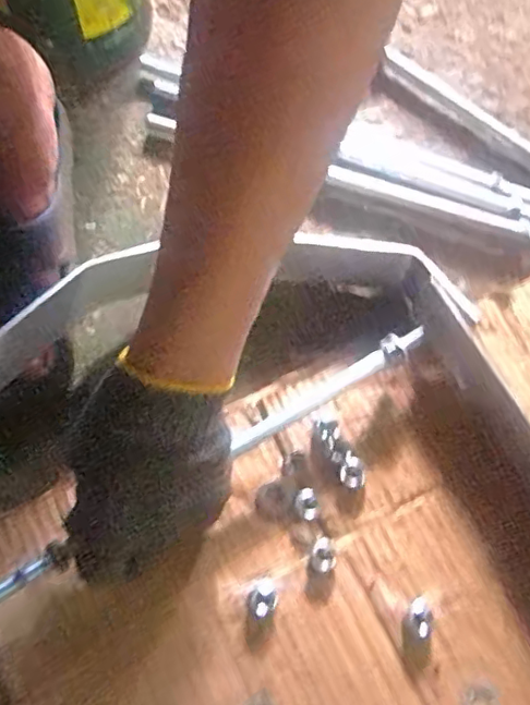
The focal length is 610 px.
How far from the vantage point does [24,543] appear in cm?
41.9

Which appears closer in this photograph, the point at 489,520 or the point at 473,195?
the point at 489,520

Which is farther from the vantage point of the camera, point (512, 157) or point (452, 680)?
point (512, 157)

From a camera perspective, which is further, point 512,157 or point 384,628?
point 512,157

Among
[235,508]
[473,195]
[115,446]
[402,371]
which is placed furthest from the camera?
[473,195]

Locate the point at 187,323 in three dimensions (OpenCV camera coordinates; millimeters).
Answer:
(-43, -16, 334)

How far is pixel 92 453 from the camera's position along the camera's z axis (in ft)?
1.283

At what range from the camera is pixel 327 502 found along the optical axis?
443 mm

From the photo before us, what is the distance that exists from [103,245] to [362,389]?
25.2 cm

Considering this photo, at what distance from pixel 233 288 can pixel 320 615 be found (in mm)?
235

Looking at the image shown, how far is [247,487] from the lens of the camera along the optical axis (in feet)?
1.450

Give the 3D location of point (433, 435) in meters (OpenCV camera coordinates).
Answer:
(0.127, 0.063, 0.466)

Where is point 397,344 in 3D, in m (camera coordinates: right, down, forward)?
(0.098, -0.005, 0.459)

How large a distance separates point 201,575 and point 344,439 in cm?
14.4

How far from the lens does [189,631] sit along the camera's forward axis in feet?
1.314

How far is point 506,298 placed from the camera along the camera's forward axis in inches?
20.65

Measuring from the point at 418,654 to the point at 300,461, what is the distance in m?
0.151

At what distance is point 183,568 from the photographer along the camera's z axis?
416 mm

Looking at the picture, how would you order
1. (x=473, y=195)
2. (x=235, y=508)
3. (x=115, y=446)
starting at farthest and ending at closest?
(x=473, y=195) → (x=235, y=508) → (x=115, y=446)

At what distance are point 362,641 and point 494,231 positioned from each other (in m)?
0.360

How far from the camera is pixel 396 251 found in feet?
1.622

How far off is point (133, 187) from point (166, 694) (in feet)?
1.340

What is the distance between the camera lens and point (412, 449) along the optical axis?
0.464 meters
